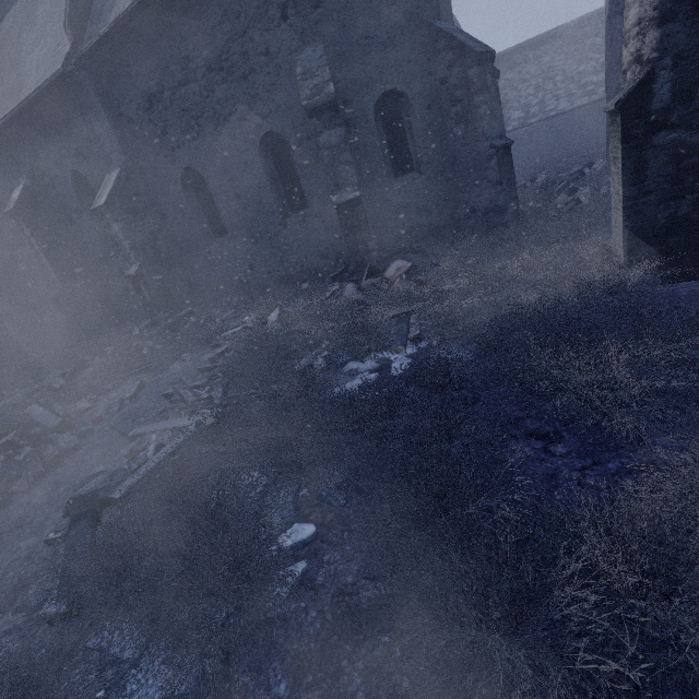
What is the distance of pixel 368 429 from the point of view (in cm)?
328

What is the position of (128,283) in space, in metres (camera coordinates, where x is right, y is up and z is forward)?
(-7.84, 2.34, 12.38)

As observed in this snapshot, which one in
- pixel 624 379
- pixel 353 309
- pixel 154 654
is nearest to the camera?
pixel 154 654

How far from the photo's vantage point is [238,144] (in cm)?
886

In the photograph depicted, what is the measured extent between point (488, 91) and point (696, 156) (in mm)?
5407

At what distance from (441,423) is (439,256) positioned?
612 cm

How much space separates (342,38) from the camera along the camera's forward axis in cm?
750

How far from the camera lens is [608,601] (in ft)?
5.30

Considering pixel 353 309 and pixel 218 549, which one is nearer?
pixel 218 549

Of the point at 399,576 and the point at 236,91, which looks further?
the point at 236,91

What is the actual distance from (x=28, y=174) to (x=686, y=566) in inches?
667

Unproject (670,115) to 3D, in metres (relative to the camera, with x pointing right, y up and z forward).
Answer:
(3.55, 2.59, 3.87)

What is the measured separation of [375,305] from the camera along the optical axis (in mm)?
6609

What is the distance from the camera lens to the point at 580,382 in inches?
124

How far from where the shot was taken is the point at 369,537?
7.28 feet

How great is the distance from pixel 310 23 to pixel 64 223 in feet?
34.6

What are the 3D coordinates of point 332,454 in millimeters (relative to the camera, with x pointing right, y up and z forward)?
(-159, -992, 3291)

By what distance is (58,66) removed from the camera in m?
8.91

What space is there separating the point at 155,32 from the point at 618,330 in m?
11.4

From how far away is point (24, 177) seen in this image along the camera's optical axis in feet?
37.6

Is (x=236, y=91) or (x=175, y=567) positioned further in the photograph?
(x=236, y=91)

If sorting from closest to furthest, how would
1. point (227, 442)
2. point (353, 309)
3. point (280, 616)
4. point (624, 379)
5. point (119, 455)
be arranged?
point (280, 616) < point (624, 379) < point (227, 442) < point (119, 455) < point (353, 309)

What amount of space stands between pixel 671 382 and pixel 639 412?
323 millimetres
